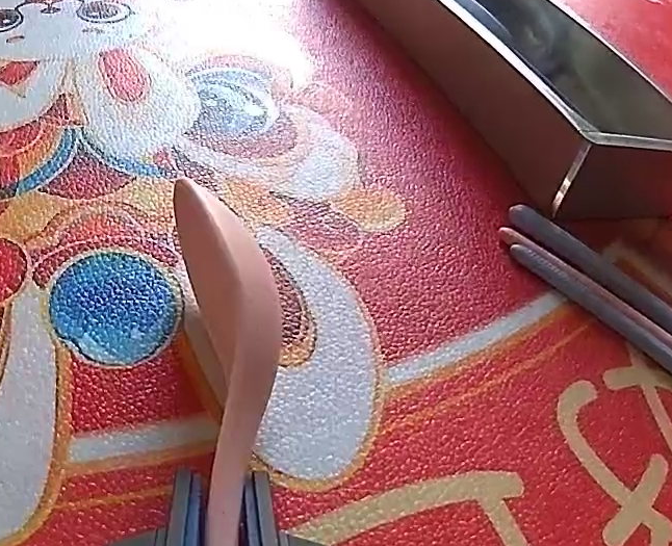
pixel x=473, y=279 distance to camera = 197 millimeters
pixel x=391, y=353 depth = 169 millimeters
larger camera distance pixel x=42, y=310 or pixel x=550, y=28 = pixel x=550, y=28
measured depth of pixel x=50, y=256 = 164 millimeters
estimated depth of pixel x=590, y=381 = 179 millimeters
pixel x=618, y=459 camera range = 161 millimeters
